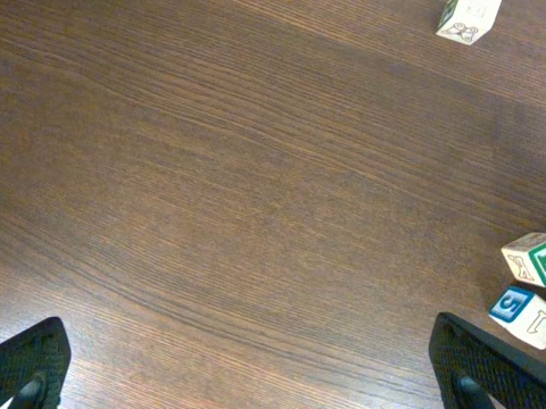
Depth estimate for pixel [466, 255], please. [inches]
The camera is 12.3 inches from pixel [466, 255].
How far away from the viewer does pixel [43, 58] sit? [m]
The depth is 0.311 metres.
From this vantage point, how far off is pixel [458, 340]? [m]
It's 0.085 metres away.
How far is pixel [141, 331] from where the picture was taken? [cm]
It's about 30.4 centimetres away.
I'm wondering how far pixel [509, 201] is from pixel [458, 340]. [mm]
Roughly 278 millimetres.
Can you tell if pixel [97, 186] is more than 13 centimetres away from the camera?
Yes
